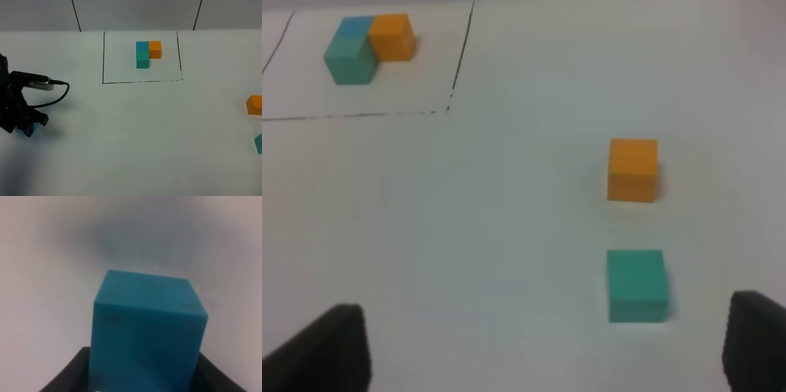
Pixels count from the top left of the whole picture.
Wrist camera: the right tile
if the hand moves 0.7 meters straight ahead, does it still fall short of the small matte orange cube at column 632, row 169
No
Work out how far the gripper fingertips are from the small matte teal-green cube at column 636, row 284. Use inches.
9.6 inches
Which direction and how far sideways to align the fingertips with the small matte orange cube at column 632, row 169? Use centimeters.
9.5 centimeters right
